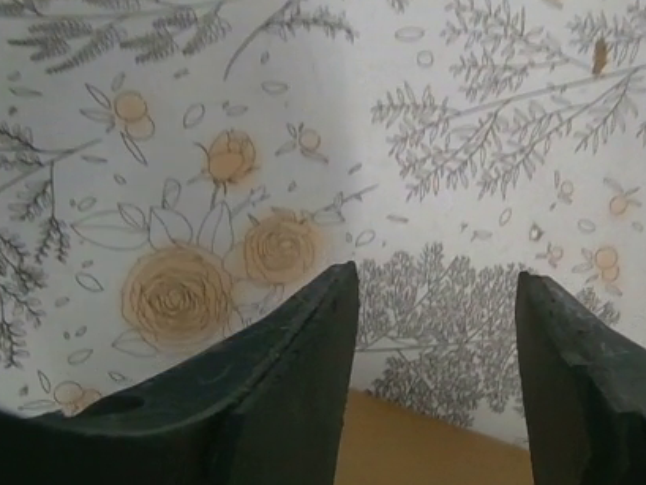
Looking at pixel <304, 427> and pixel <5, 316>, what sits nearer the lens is pixel <304, 427>.
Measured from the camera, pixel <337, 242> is two hundred seventy-two millimetres away.
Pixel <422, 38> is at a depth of two hundred sixty millimetres.
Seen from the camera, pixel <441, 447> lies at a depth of two hundred sixty-seven millimetres.
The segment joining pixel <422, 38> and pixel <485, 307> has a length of one hundred fourteen millimetres.
